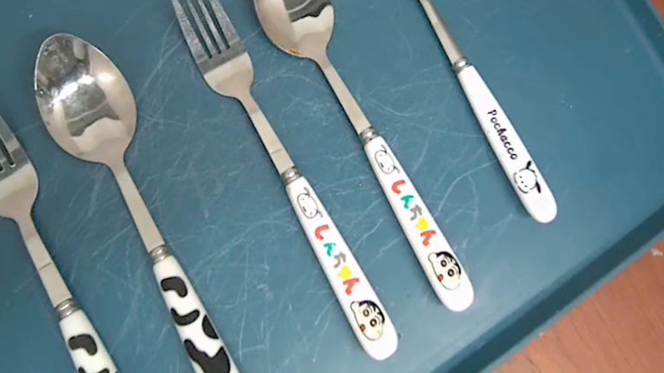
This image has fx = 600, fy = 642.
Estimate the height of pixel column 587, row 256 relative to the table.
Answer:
0.0 cm
